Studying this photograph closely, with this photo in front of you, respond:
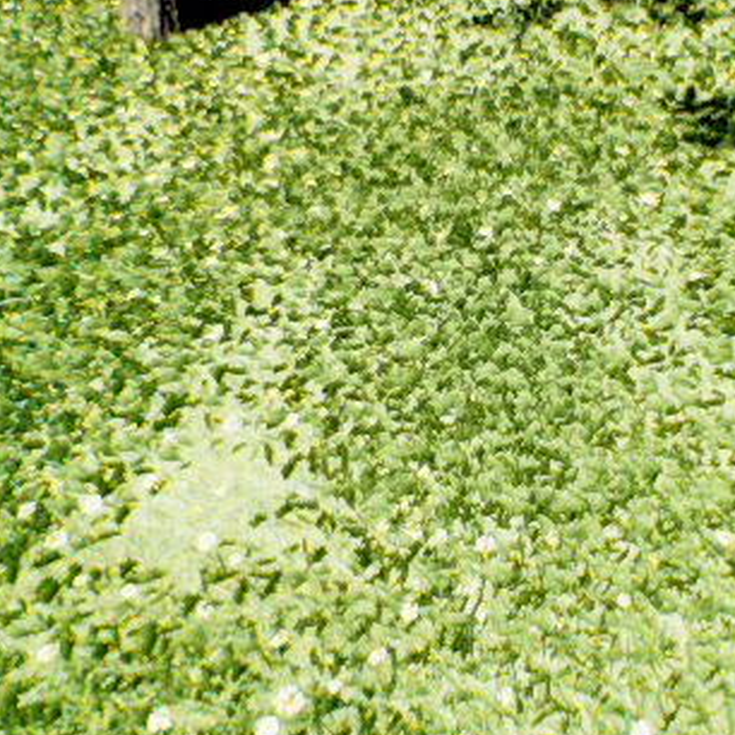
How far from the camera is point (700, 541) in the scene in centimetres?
314

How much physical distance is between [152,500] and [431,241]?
2157 millimetres

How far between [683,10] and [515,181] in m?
3.16

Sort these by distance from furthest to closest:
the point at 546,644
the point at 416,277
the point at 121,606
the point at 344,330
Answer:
the point at 416,277
the point at 344,330
the point at 121,606
the point at 546,644

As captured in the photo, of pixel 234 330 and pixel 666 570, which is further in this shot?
pixel 234 330

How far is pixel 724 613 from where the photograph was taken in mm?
2954

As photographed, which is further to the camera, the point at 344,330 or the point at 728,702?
the point at 344,330

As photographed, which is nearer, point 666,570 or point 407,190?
point 666,570

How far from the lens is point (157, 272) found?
16.2 ft

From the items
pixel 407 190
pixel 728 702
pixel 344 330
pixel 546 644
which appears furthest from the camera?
pixel 407 190

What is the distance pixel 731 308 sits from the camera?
4034 mm

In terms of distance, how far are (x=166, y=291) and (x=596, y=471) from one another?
276 cm

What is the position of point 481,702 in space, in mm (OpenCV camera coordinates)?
(444, 1227, 2909)

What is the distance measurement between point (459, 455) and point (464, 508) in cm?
26

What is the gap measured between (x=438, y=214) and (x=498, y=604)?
8.64 ft

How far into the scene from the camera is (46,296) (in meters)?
4.93

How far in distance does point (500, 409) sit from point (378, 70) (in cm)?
390

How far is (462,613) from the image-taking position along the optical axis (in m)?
3.14

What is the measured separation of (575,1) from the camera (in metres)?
7.00

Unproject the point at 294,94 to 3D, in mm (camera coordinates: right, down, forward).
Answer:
(-557, -2232, 6268)

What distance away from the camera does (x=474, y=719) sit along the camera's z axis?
2.80 m

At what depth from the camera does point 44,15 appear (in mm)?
8162

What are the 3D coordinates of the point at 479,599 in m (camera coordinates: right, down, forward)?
(0.46, 0.91, 3.09)
